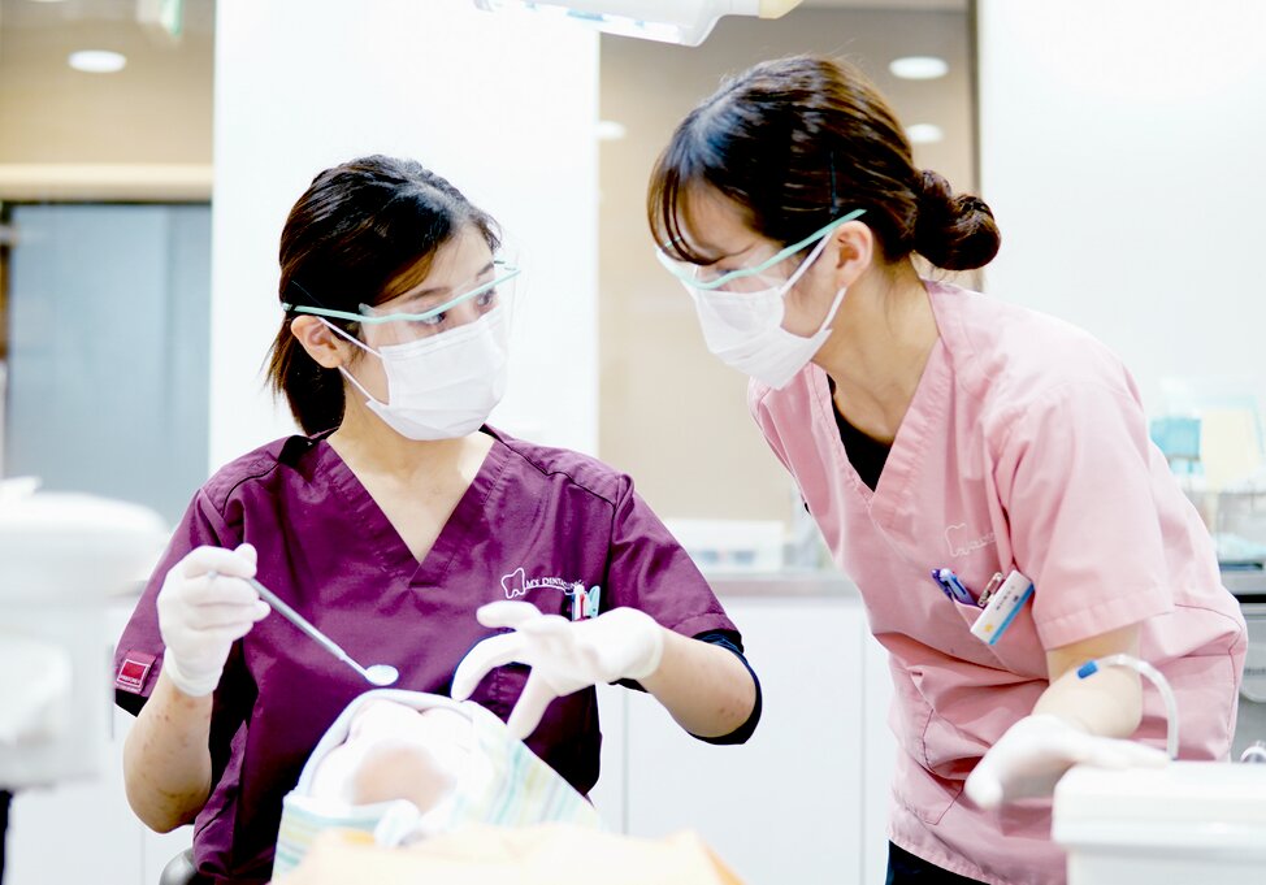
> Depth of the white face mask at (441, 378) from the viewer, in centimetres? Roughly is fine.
Approx. 146cm
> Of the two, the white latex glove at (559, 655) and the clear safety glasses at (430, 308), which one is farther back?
The clear safety glasses
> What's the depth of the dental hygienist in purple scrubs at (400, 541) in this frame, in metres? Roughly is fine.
Approx. 1.46m
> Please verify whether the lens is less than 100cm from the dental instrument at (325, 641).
No
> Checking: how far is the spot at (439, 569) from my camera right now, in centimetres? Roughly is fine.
Approx. 145cm
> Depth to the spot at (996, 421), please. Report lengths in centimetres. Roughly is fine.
Approx. 129cm
